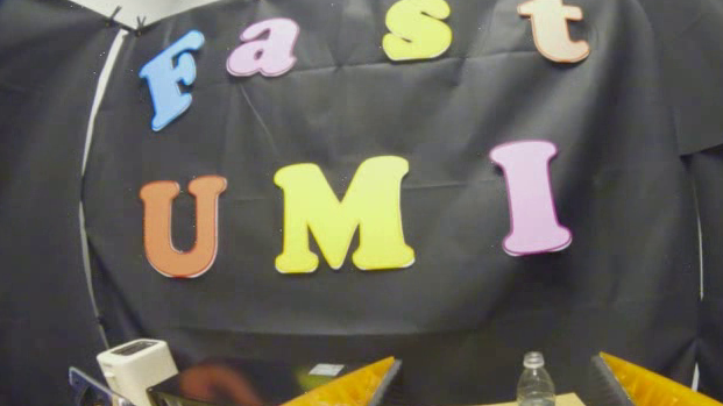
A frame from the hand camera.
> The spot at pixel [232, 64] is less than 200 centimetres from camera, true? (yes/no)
yes
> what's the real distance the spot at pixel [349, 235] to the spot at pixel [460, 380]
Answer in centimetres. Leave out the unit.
49.1
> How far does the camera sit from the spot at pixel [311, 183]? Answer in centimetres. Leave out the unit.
92.8
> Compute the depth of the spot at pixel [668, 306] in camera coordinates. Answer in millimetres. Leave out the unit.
688
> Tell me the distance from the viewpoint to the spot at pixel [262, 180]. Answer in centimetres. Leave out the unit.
95.9
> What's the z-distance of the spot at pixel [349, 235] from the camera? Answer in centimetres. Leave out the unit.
90.5
